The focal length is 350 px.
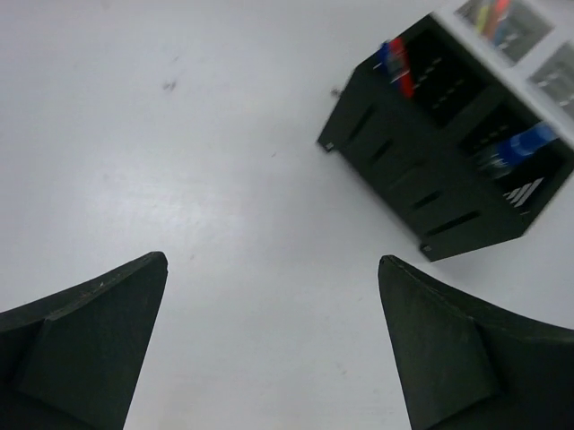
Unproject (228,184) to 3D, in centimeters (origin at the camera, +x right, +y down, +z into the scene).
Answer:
(-5.9, -3.9, 37.7)

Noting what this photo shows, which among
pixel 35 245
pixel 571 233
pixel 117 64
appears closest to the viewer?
pixel 35 245

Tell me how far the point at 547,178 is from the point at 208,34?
395mm

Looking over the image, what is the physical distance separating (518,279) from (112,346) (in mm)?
441

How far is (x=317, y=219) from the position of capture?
38.1 cm

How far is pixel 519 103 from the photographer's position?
0.307 m

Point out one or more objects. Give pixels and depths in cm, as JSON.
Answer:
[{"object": "black bins", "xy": [421, 193], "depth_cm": 32.1}, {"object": "pens", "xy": [395, 63], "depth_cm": 29.2}]

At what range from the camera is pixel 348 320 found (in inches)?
14.04

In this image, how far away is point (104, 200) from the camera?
1.151 ft

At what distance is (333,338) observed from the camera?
1.144ft

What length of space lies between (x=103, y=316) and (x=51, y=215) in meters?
0.299

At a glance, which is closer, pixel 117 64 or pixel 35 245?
pixel 35 245

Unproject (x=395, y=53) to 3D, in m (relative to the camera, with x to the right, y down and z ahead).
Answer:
(0.092, -0.139, 0.287)

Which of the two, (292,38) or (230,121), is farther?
(292,38)

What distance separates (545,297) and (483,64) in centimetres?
27.6

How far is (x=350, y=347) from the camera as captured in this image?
0.349 meters

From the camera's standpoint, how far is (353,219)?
1.275 ft

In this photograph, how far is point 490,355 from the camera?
69mm
